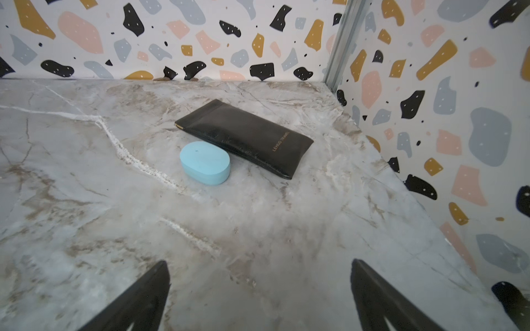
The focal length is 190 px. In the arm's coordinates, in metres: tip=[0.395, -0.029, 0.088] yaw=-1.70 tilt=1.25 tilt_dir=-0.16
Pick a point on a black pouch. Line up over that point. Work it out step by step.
Black pouch: at (243, 133)
Going straight down, the gripper lands at: (253, 303)
Offset right in the picture: about -0.020 m
Offset up in the picture: about 0.165 m
Picture right, in the arm's axes = (cos(yaw), sin(yaw)) = (cos(-1.70), sin(-1.70)) = (-0.129, -0.992)
Picture up, in the arm's axes = (-sin(yaw), cos(yaw)) = (0.992, -0.129)
Move = offset right * picture right + offset up * picture up = -0.020 * (-0.129, -0.992) + 0.165 * (0.992, -0.129) = (0.166, -0.001) m
Target = tip + move = (0.395, -0.029) + (0.166, -0.001) = (0.561, -0.030) m
Distance to move = sqrt(0.166^2 + (-0.001)^2) = 0.166 m
Lined up to begin with (within 0.02 m)? 0.166 >= 0.02, so no
